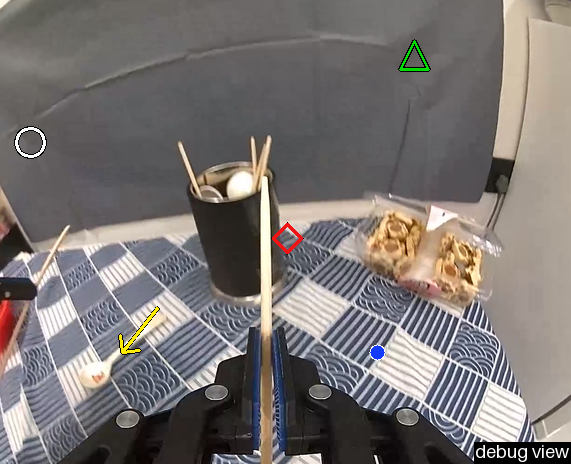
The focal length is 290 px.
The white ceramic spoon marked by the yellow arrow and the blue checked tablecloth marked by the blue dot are 0.326 meters apart.
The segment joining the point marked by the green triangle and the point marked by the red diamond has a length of 0.406 meters.
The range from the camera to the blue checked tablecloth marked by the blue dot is 0.309 meters.
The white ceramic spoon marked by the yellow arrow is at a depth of 0.304 meters.
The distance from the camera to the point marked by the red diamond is 0.494 meters.
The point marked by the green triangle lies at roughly 0.389 meters from the camera.
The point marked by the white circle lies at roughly 0.408 meters from the camera.
